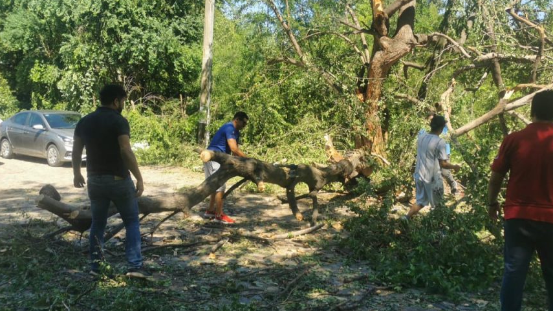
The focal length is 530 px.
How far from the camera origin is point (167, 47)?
63.3 ft

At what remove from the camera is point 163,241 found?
6.85m

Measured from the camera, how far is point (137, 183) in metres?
5.28

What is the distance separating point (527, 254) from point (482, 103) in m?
7.63

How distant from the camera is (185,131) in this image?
53.4ft

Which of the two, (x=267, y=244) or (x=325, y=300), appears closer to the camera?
(x=325, y=300)

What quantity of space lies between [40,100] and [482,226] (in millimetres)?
23061

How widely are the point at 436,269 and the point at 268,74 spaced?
26.6 ft

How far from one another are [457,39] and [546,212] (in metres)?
7.59

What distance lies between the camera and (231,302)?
15.0ft

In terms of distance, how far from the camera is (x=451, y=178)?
854 cm

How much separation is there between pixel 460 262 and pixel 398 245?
808 millimetres

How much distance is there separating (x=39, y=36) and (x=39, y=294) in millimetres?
19970

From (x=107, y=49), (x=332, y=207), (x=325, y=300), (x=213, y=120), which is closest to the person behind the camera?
(x=325, y=300)

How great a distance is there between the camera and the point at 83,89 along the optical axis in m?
19.7

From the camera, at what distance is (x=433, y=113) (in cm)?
926

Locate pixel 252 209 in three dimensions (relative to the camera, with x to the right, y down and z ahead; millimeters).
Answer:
(-425, 970, 9410)

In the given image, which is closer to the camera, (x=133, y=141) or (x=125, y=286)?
(x=125, y=286)

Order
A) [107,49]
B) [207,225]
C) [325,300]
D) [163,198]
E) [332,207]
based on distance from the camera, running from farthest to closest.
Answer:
1. [107,49]
2. [332,207]
3. [207,225]
4. [163,198]
5. [325,300]

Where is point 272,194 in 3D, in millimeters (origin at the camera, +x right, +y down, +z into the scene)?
(-77, 810, 10804)

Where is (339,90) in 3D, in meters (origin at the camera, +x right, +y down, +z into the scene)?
(1.33, -1.37, 11.10)

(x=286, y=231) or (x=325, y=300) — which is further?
(x=286, y=231)

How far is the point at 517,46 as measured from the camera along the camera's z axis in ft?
30.2
